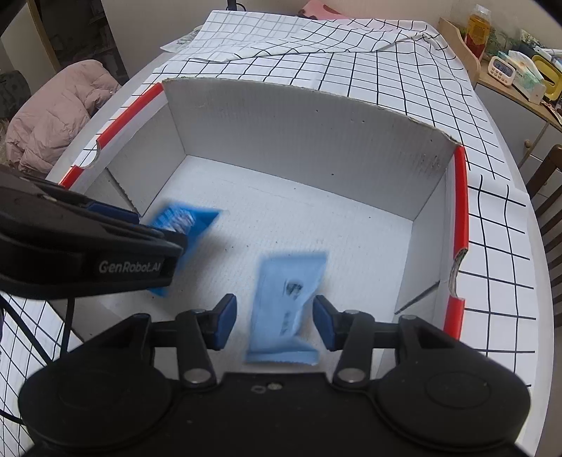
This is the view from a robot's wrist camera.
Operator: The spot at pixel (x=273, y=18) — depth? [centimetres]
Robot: It's roughly 51.7 centimetres from the lens.
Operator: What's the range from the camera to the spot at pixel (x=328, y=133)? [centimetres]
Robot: The depth is 20.4 centimetres.
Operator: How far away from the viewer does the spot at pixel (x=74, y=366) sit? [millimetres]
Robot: It's about 48 millimetres away.
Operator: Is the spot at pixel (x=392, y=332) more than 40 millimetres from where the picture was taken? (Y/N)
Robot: Y
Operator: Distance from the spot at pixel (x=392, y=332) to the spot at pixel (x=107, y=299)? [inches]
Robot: About 9.9 inches.
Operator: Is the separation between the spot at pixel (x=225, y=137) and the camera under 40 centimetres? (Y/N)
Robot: Y
